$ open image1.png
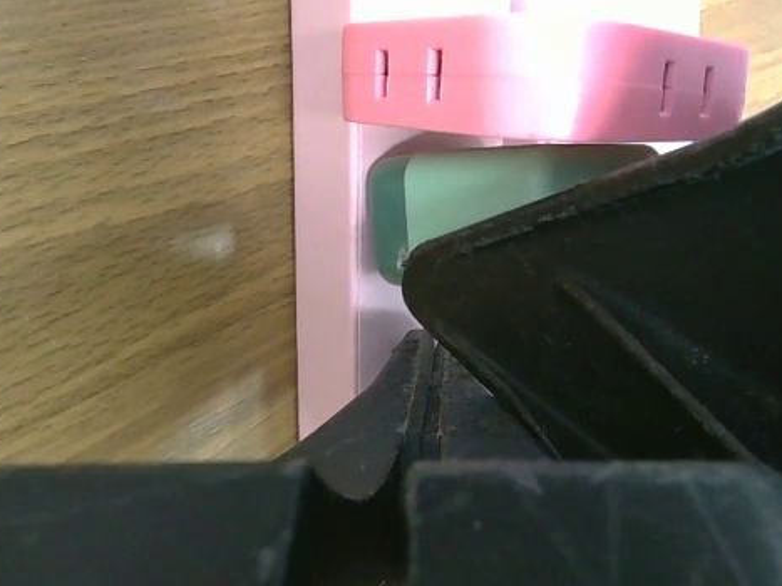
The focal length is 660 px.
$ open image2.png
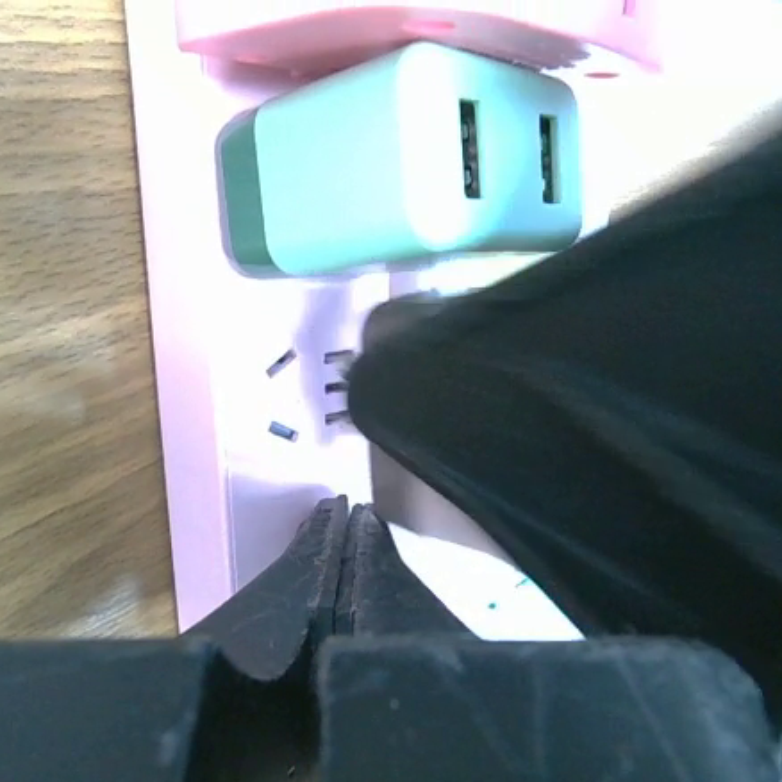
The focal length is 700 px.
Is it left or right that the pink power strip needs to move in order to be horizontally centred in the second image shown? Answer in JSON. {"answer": "right"}
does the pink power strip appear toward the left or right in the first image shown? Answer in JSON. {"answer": "right"}
